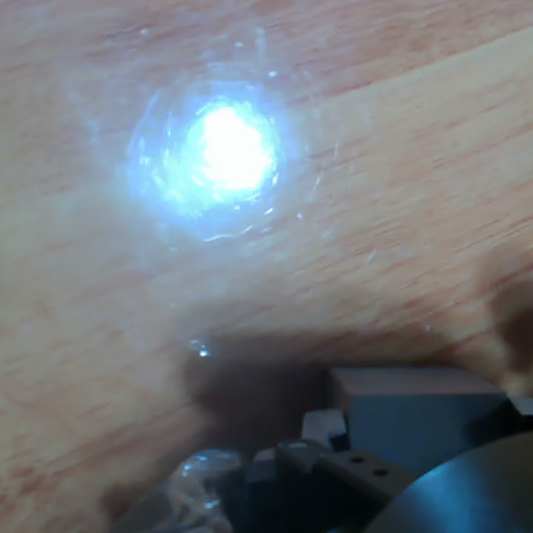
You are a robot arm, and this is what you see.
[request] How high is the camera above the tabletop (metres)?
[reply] It's 0.238 m up.
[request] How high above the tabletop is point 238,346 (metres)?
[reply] Its height is 0.000 m.
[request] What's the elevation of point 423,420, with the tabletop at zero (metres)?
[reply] Its height is 0.067 m.
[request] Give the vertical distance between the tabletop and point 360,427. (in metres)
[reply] It's 0.066 m up.
